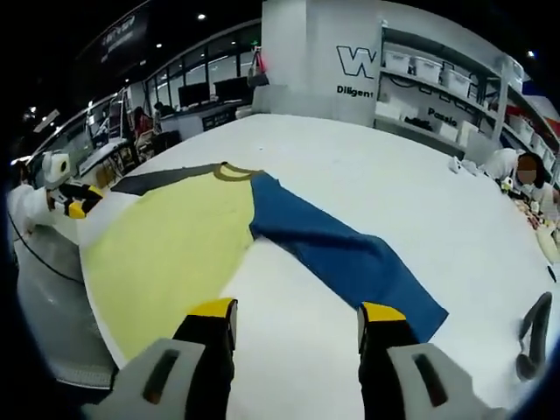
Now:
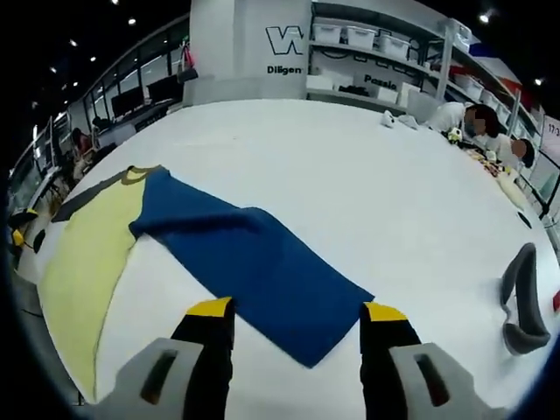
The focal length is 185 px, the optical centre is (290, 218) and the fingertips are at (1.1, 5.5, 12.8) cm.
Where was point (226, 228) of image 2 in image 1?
[352, 249]
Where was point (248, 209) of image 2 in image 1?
[371, 237]
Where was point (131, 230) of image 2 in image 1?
[251, 231]
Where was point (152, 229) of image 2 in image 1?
[274, 235]
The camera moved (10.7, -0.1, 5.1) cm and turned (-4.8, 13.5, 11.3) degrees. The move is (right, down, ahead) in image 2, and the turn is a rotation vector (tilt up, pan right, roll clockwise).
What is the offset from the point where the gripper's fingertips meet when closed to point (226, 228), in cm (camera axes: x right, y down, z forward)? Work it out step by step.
In image 1: (352, 249)
Lens distortion: too large to triangulate
Estimated depth: about 20.4 cm
Right of the camera: about -7.4 cm
Down from the camera: about 1.1 cm
From the fingertips = (right, down, depth) - fingertips = (-7.4, 1.1, 20.4) - (1.1, 5.5, 12.8) = (-8.5, -4.4, 7.6) cm
Is that point where the fingertips would close? no
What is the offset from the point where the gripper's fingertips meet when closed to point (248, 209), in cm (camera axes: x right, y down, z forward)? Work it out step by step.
In image 1: (371, 237)
Lens distortion: too large to triangulate
Estimated depth: about 21.7 cm
Right of the camera = (x - centre x) * depth / focal length = (248 - 290) * 21.7 / 185 = -4.9 cm
Down from the camera = (y - centre y) * depth / focal length = (209 - 218) * 21.7 / 185 = -1.1 cm
From the fingertips = (right, down, depth) - fingertips = (-4.9, -1.1, 21.7) - (1.1, 5.5, 12.8) = (-6.0, -6.6, 8.9) cm
Is that point where the fingertips would close? no
